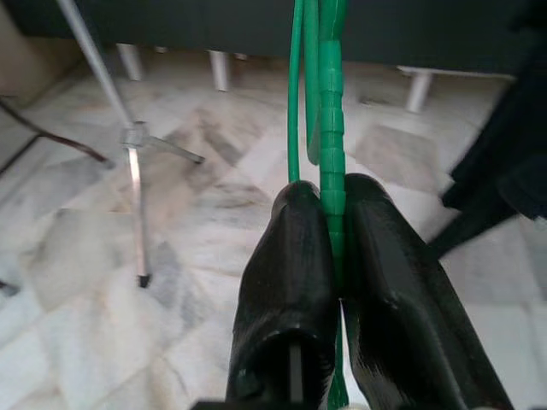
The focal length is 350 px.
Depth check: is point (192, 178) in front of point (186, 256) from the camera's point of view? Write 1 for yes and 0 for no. 0
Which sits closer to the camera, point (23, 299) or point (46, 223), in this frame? point (23, 299)
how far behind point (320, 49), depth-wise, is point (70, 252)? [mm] about 855 mm
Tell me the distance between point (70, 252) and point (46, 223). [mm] about 145 mm
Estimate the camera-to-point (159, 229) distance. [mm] about 978 mm
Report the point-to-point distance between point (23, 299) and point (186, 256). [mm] about 413 mm
